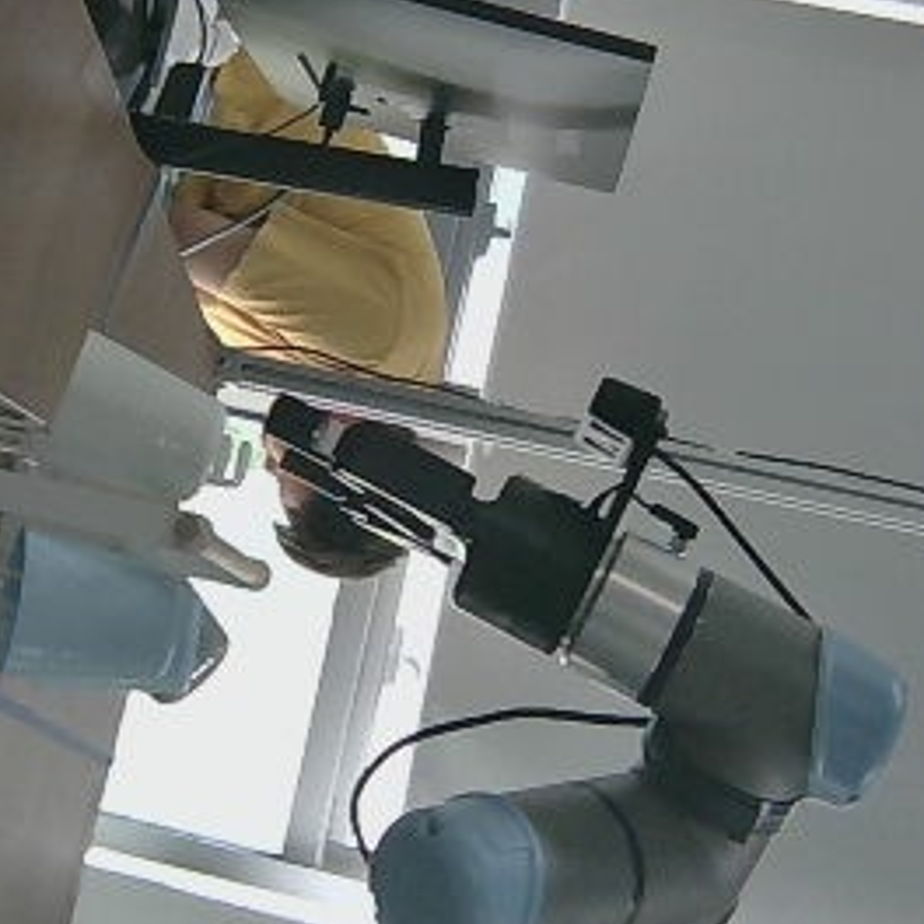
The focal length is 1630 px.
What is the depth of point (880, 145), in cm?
288.7
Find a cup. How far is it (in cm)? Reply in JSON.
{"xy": [89, 617], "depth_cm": 81.2}
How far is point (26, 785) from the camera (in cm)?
121.6
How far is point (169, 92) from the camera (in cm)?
157.1
